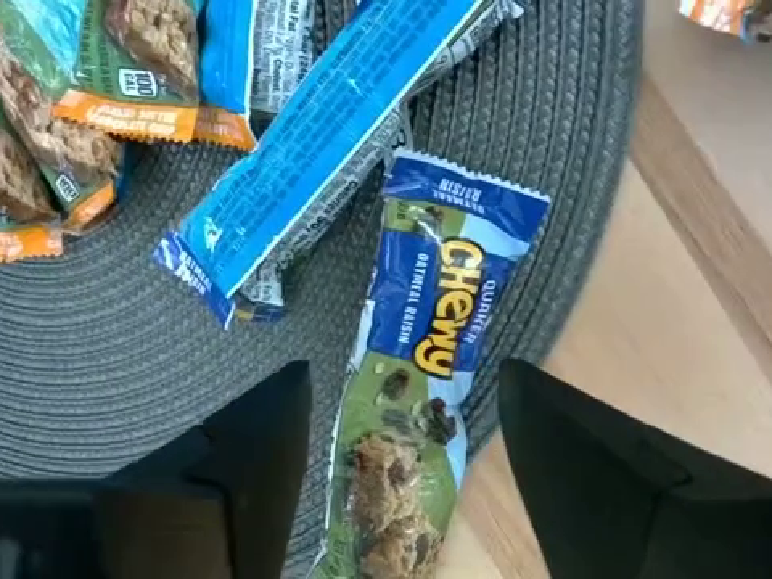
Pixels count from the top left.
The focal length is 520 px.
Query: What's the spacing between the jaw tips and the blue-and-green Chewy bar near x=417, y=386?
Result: About 23 millimeters.
